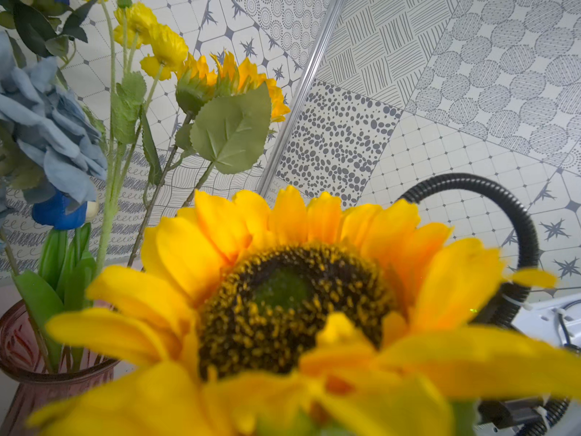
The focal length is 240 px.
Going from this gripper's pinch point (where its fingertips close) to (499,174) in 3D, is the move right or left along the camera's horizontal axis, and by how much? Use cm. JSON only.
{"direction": "right", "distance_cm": 48.8}

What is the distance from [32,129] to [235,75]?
0.14 meters

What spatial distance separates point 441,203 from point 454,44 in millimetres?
372

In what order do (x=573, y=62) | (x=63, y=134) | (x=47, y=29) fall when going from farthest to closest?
1. (x=573, y=62)
2. (x=47, y=29)
3. (x=63, y=134)

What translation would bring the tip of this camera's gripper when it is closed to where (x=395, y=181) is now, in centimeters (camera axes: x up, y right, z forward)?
(14.6, 29.6, 58.7)

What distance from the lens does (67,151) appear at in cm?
12.8

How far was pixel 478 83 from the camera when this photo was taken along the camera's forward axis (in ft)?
1.88

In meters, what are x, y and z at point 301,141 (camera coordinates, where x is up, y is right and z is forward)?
(0.247, 0.039, 0.842)

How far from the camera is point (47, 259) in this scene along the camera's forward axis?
0.709ft

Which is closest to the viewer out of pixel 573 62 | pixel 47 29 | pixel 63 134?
pixel 63 134

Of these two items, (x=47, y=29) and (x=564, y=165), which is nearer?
(x=47, y=29)

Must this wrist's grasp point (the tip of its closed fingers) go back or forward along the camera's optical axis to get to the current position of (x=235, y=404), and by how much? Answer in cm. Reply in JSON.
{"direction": "back", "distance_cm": 3.5}

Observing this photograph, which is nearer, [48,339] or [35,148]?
[35,148]

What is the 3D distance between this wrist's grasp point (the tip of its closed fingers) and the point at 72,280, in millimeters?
215

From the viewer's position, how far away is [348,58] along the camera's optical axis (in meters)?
0.74

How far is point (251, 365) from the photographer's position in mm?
77

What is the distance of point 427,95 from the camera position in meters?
0.63

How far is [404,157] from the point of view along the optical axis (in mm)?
668

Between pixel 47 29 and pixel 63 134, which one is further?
pixel 47 29

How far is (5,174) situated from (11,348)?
127 mm

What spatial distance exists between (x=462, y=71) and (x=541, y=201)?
33.5 cm

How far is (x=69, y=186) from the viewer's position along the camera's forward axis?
138 mm

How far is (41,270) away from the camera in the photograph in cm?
21.3

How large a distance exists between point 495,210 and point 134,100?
2.386 feet

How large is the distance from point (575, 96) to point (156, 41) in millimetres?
781

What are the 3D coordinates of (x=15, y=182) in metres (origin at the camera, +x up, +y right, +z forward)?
(0.020, -0.168, 0.151)

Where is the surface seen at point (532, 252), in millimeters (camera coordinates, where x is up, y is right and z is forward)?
(-21, 159, 158)
